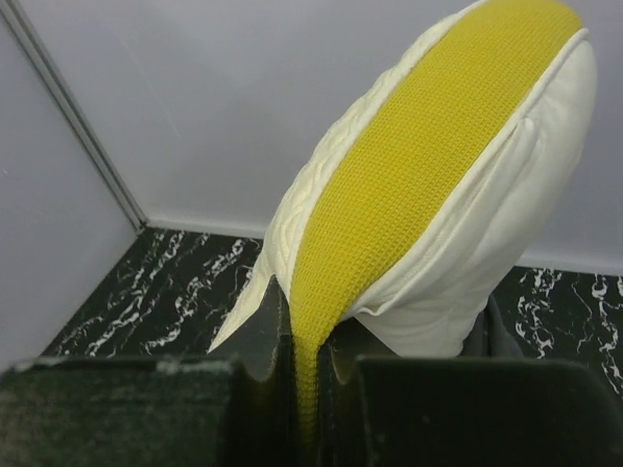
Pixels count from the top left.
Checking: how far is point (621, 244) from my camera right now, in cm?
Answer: approximately 66cm
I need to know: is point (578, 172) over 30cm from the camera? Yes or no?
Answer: yes
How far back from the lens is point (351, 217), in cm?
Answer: approximately 10cm
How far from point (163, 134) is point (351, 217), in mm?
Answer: approximately 791mm
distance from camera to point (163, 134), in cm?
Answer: approximately 81cm
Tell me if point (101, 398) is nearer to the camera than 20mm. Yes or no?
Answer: no
